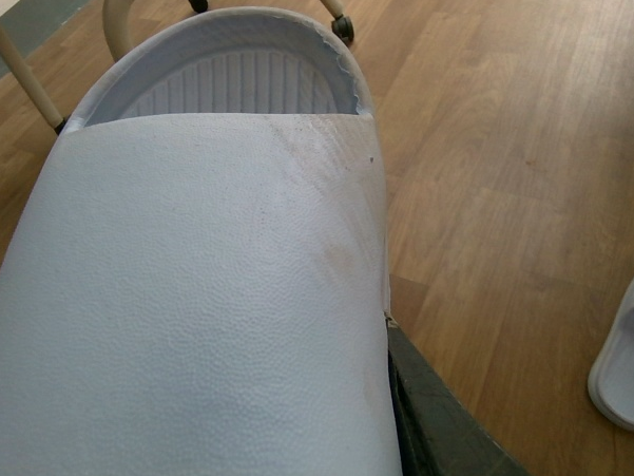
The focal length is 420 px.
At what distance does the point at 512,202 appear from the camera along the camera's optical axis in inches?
24.00

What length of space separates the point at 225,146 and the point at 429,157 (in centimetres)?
64.9

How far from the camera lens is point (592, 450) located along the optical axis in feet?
1.446

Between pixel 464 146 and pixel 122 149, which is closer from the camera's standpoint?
pixel 122 149

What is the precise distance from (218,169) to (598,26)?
919 mm

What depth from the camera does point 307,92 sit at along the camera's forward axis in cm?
10.3

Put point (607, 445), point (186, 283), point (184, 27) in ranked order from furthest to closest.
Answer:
point (607, 445)
point (184, 27)
point (186, 283)

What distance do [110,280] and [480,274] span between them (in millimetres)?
565

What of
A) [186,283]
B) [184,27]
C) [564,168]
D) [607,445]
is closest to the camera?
[186,283]

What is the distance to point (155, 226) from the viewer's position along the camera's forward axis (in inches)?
2.62

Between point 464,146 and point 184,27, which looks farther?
point 464,146

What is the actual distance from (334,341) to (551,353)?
1.730 feet

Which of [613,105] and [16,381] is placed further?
[613,105]

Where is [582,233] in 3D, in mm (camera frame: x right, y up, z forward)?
(360, 6, 563)

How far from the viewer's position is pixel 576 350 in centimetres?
49.2

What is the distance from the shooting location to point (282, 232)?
0.218 ft

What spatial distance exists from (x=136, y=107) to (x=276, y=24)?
0.039 metres

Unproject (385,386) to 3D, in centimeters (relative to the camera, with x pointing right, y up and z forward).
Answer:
(1.2, -2.6, 7.4)

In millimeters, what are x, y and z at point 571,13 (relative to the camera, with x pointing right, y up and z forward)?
(471, 417, 770)

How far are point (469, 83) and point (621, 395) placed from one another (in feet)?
1.758

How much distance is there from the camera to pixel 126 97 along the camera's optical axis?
10.1cm

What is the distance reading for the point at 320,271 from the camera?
68 mm

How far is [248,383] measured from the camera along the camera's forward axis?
5.9 centimetres
